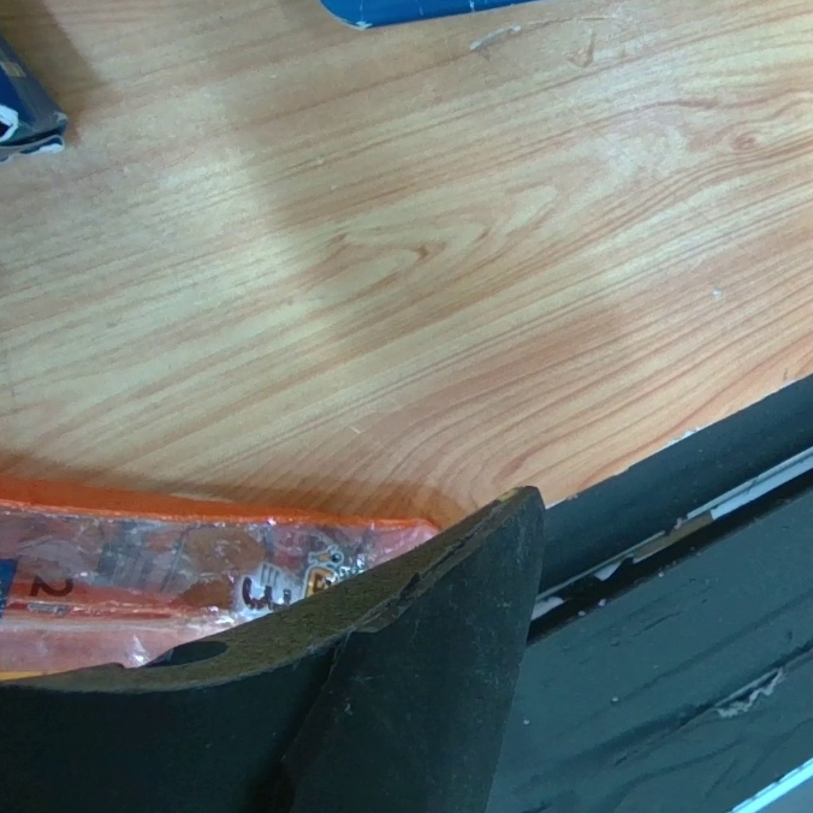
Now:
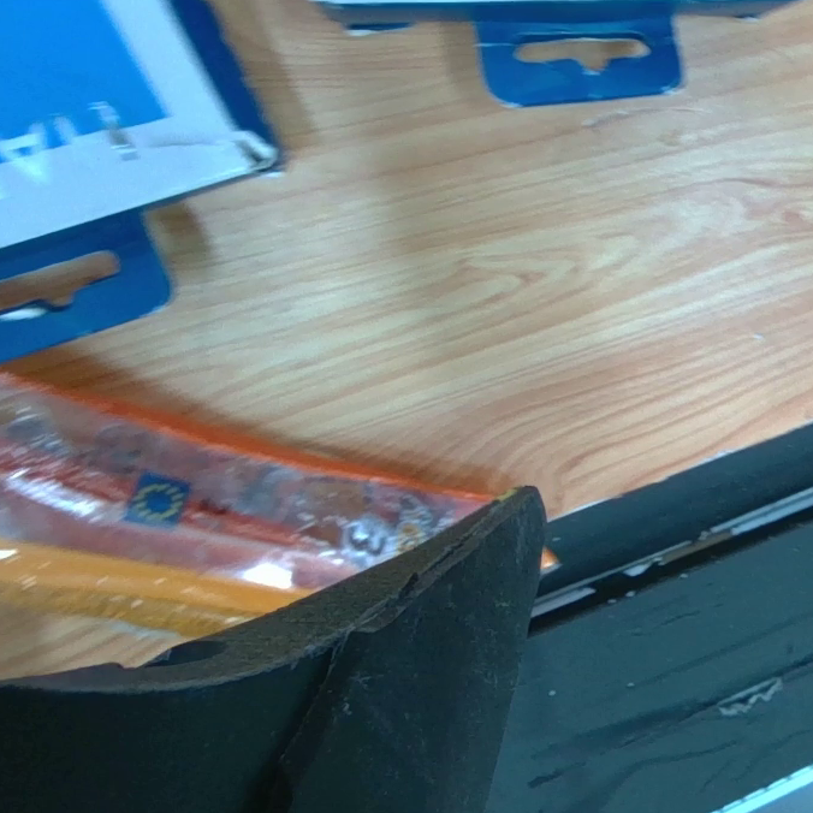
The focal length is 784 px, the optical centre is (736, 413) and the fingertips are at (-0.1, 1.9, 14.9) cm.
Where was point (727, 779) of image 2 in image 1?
[734, 780]
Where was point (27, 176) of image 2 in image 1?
out of view
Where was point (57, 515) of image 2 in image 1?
out of view
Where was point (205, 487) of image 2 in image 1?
[36, 563]
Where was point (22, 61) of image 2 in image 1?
out of view
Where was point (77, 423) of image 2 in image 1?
out of view
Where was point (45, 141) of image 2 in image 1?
out of view
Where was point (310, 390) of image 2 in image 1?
[167, 420]
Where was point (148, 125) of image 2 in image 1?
out of view
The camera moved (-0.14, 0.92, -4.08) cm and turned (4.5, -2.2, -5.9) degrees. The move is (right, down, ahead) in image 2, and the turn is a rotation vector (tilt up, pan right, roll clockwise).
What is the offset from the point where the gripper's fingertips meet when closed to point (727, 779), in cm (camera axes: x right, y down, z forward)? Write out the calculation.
In image 1: (734, 780)
Lens distortion: small
Without the rotation = (734, 780) rotated by (-4.5, 2.2, 5.9) degrees = (722, 857)
Shift in y = 857 - 779 = 78 px
Pixels from centre = 857 - 413 = 444 px
Depth = (focal length * move down - pixels from centre * move ahead) / shift = (784 * 0.92 - 444 * (-4.08)) / 78 = (721.28 - (-1811.52)) / 78 = 2532.8 / 78 = 32.5 cm
Right of the camera ~ -0.4 cm
Down from the camera ~ 15.3 cm
Offset = (right, down, depth) - fingertips = (-0.4, 15.3, 32.5) - (-0.1, 1.9, 14.9) = (-0.3, 13.4, 17.6) cm
Would closing now pinch that exact spot? no
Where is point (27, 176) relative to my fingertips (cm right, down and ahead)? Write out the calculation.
In image 1: out of view, so can't triangulate
Depth ~ 15.9 cm
Right of the camera ~ -14.6 cm
Down from the camera ~ -4.9 cm
Offset = (right, down, depth) - fingertips = (-14.6, -4.9, 15.9) - (-0.1, 1.9, 14.9) = (-14.5, -6.8, 1.0) cm
Would closing now pinch that exact spot? no
